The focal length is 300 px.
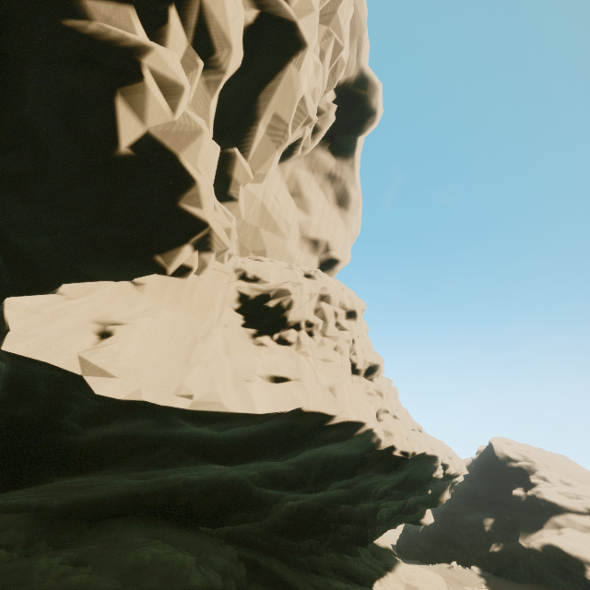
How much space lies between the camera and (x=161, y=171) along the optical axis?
30.3 feet

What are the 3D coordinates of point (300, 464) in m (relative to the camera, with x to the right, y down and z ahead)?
(0.21, 5.95, 10.38)

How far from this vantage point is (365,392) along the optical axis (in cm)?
1184

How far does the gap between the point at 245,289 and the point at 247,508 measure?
983cm

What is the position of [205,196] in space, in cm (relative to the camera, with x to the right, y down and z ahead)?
(-302, -330, 992)

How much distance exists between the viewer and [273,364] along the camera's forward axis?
8.15 meters

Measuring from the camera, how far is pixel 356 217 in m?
29.5

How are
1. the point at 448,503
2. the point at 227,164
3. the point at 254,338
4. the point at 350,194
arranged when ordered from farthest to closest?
the point at 448,503, the point at 350,194, the point at 227,164, the point at 254,338

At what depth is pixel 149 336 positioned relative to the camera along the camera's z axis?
6.35m

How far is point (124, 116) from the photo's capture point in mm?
8258

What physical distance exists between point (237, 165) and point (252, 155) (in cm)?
121

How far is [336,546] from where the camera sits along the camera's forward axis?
59.4 ft

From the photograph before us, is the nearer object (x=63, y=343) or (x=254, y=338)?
(x=63, y=343)

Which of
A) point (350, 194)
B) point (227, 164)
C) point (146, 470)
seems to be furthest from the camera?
point (350, 194)

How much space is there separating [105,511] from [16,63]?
15.7 metres

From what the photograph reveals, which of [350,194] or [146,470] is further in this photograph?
[350,194]

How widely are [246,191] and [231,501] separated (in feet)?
50.7

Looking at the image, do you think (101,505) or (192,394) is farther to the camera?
(101,505)

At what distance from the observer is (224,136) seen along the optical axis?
13672 millimetres

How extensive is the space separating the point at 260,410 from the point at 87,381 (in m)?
2.64

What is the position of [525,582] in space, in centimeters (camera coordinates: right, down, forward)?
(2943, 3675, 3775)

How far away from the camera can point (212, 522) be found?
1280 cm

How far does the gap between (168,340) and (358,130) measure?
24649mm
